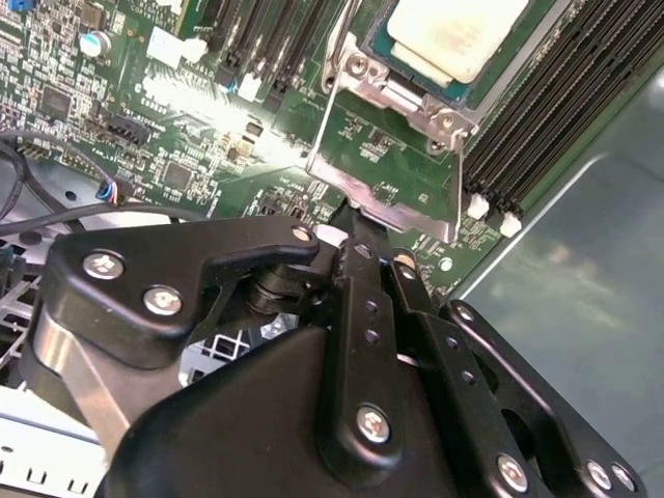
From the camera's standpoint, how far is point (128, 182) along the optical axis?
20.1 centimetres

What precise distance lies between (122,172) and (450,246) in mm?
171

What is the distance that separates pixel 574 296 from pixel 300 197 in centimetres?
14.7

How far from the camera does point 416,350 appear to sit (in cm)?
9.6

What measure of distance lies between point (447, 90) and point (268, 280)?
11.9cm

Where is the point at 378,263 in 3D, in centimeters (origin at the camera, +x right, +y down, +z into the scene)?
(1.4, 0.5, 12.1)

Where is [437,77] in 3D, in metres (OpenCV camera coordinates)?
(0.044, -0.070, 0.168)

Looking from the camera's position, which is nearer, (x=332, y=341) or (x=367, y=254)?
(x=332, y=341)

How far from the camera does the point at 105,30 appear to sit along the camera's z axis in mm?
164

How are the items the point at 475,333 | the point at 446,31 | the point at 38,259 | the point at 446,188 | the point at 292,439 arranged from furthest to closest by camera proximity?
1. the point at 38,259
2. the point at 446,188
3. the point at 446,31
4. the point at 475,333
5. the point at 292,439

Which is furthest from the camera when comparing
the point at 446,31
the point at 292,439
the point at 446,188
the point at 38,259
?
the point at 38,259

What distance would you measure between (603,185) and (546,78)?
53 mm

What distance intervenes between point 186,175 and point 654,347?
0.278m

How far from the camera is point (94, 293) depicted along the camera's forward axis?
64mm

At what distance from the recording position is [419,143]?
0.628 feet

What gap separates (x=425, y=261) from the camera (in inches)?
8.99

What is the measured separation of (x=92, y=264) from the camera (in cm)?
6.9

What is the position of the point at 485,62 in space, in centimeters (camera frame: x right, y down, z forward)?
(6.2, -7.4, 16.4)

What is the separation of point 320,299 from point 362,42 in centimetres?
11.0

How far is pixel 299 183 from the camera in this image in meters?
0.202

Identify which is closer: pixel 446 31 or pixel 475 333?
pixel 475 333

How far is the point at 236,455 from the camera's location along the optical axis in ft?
0.181
